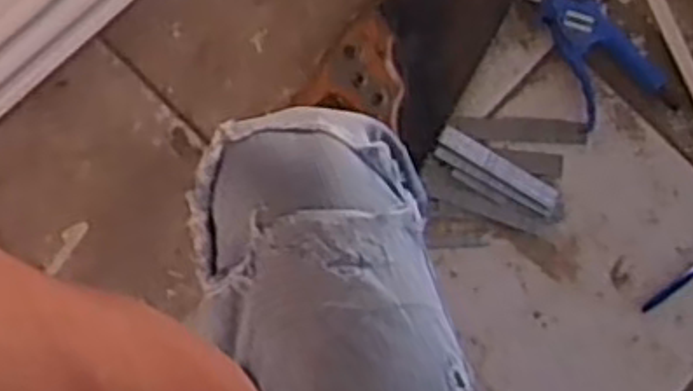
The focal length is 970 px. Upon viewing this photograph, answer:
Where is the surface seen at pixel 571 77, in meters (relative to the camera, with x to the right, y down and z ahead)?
(0.209, -0.110, 0.895)

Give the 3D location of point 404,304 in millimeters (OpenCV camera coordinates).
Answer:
(32, 61, 547)

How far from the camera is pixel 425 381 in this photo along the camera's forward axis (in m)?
0.553

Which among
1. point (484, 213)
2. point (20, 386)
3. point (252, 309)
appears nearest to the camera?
point (20, 386)

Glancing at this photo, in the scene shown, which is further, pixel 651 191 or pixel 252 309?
pixel 651 191

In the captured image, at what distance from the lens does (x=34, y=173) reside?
848mm

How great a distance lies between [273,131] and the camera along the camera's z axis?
0.548 metres

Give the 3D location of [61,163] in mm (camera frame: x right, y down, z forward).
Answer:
(-247, -28, 851)

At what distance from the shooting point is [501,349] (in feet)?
2.872

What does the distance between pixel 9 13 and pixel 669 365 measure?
0.658 m

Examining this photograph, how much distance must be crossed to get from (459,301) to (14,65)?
0.430 metres

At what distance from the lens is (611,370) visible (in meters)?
0.893

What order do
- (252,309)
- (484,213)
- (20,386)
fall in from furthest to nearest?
(484,213) > (252,309) > (20,386)

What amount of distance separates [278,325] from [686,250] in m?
0.505

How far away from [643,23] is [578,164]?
0.152m

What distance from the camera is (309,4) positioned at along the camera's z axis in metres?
0.886

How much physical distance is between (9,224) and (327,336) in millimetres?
425

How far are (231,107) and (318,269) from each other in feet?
1.265

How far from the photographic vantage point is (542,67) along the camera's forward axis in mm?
896

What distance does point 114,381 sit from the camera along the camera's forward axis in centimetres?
33.6

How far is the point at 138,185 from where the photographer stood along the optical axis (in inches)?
33.95

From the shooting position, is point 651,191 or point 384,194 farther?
point 651,191

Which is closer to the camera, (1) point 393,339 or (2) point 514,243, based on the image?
(1) point 393,339
